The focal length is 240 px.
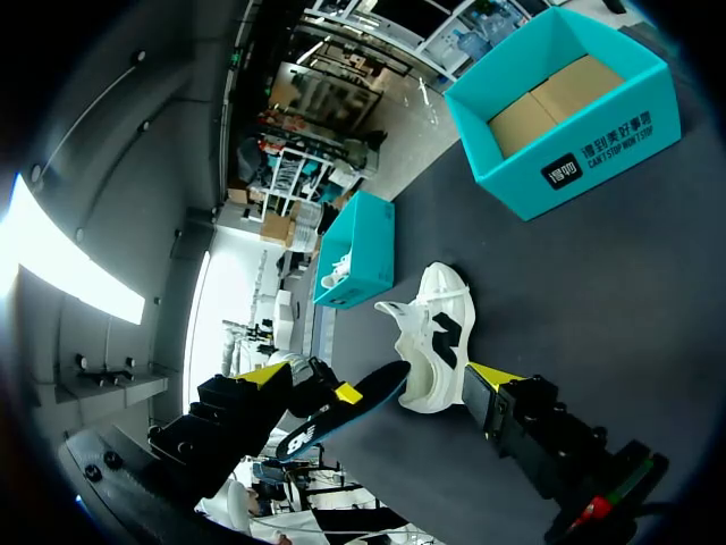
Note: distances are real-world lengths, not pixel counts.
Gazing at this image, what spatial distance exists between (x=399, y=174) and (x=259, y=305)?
333.0 centimetres

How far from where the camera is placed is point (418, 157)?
2.330m

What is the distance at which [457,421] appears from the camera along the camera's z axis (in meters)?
0.372

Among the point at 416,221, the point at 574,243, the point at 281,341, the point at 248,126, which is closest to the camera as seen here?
the point at 574,243

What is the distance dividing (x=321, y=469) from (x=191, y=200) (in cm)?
537.5

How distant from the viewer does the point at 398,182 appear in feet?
8.579

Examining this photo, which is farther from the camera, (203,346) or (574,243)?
(203,346)

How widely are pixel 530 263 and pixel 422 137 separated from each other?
258.3 cm

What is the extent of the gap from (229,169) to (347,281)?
4.939 meters

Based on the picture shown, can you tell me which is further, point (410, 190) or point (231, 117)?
point (231, 117)

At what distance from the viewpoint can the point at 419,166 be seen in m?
2.280

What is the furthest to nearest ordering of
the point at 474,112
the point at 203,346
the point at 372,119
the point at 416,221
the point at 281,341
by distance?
the point at 372,119, the point at 203,346, the point at 281,341, the point at 416,221, the point at 474,112

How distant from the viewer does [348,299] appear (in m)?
0.823

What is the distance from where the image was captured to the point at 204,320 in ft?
12.525

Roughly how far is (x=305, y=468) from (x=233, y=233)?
472.4 cm

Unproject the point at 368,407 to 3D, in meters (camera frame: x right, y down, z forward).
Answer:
(-0.015, 0.182, 0.308)

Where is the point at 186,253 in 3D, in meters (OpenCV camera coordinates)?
(-4.103, -0.555, 3.858)

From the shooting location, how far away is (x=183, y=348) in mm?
3420

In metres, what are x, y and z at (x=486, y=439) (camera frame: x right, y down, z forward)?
(0.180, 0.269, 0.304)

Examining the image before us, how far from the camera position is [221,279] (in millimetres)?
4186

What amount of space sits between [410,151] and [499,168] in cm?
267.6

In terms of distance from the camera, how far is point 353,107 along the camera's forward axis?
14.126ft

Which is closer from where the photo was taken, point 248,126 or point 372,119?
point 248,126
